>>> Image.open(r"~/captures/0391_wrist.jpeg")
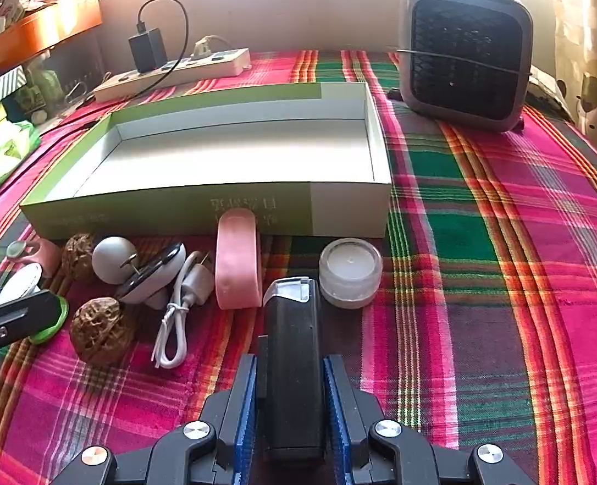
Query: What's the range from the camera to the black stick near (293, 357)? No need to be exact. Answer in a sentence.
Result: From the lens, the black stick near (293, 357) is about 4 in away.
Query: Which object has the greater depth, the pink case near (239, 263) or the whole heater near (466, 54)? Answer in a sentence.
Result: Comparing how far the pink case near (239, 263) and the whole heater near (466, 54) are from the camera, the farther is the whole heater.
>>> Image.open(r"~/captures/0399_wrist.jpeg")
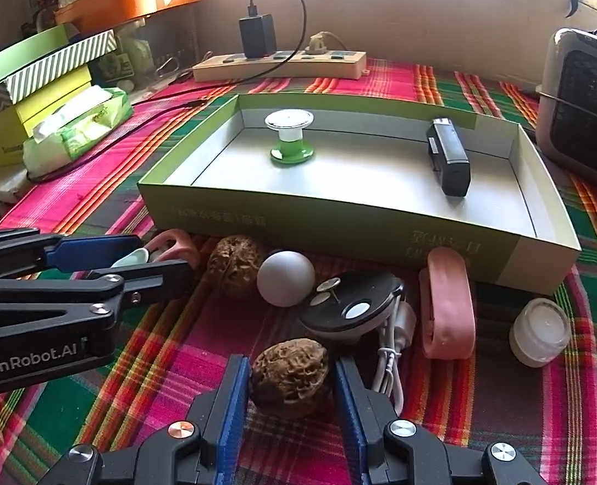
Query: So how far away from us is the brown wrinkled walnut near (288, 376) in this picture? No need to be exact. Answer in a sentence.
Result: Looking through the camera, the brown wrinkled walnut near (288, 376) is about 4 in away.
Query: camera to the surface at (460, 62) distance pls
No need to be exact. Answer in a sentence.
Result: The z-distance from the camera to the surface at (460, 62) is 18 in.
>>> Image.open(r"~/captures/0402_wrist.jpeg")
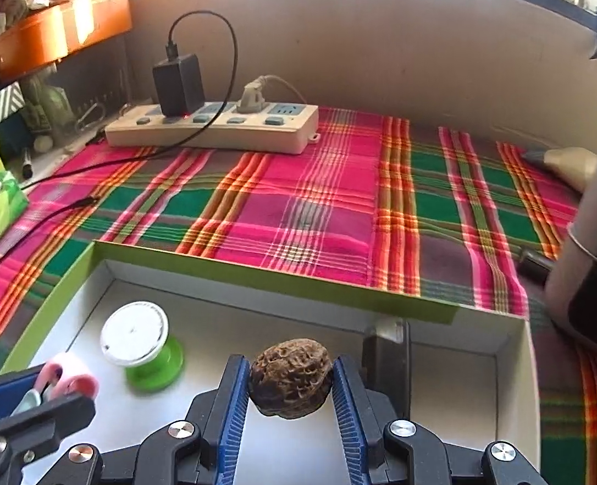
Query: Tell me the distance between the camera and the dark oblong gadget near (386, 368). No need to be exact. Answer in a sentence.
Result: In this image, the depth of the dark oblong gadget near (386, 368) is roughly 5 in.
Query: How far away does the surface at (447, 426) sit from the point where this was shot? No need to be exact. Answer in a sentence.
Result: As far as I can tell, the surface at (447, 426) is 5 in from the camera.
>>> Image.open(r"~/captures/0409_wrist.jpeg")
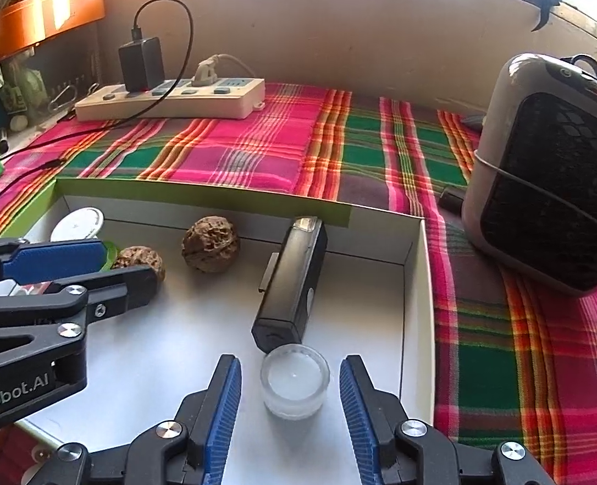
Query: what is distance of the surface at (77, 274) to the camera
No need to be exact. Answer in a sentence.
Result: The range from the camera to the surface at (77, 274) is 6 in.
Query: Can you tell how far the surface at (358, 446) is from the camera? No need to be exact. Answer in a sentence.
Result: The camera's distance to the surface at (358, 446) comes out to 3 in.
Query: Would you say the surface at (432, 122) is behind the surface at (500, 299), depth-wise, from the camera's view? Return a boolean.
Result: true
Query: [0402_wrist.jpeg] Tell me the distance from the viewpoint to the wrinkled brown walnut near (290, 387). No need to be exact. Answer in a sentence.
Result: The depth at the wrinkled brown walnut near (290, 387) is 4 in.
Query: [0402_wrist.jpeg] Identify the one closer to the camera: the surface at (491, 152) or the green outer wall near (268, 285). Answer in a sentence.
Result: Looking at the surface at (491, 152) and the green outer wall near (268, 285), what sits nearer the lens is the green outer wall near (268, 285).
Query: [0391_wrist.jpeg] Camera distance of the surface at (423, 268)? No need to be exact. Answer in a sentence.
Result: The estimated depth of the surface at (423, 268) from the camera is 6 in.
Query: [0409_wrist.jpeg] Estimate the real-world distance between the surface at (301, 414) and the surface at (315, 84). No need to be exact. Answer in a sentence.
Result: The estimated distance from the surface at (315, 84) to the surface at (301, 414) is 18 in.
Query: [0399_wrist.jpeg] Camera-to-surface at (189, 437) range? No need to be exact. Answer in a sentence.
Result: From where the picture was taken, the surface at (189, 437) is about 3 in away.
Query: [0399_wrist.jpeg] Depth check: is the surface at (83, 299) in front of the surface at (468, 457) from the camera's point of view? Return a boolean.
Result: false
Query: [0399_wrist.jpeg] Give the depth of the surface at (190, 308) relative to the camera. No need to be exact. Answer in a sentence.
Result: The surface at (190, 308) appears at a camera distance of 6 in.
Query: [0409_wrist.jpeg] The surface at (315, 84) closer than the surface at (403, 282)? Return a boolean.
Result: false
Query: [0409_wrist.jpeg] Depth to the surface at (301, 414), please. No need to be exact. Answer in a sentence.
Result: The surface at (301, 414) is at a depth of 5 in.
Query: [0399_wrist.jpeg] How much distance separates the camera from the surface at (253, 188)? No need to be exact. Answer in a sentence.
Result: The camera is separated from the surface at (253, 188) by 9 in.
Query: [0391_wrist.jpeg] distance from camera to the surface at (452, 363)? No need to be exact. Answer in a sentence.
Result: The surface at (452, 363) is at a depth of 5 in.
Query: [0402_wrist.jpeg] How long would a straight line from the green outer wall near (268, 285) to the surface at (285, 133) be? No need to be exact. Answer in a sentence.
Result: The vector from the green outer wall near (268, 285) to the surface at (285, 133) has a length of 7 in.
